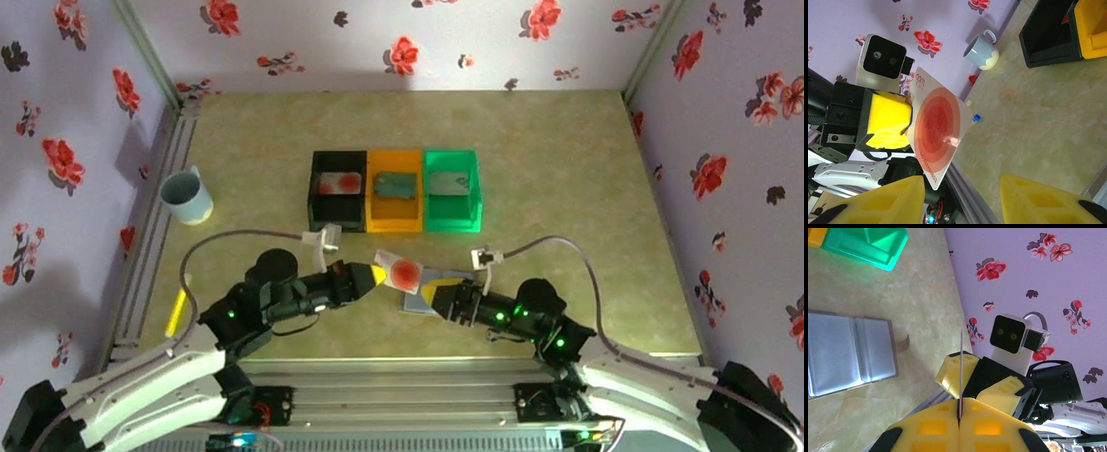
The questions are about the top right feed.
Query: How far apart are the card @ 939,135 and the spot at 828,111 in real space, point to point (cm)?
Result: 13.6
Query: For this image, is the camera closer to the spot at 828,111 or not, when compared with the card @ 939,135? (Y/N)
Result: N.
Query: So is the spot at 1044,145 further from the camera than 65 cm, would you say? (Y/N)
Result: N.
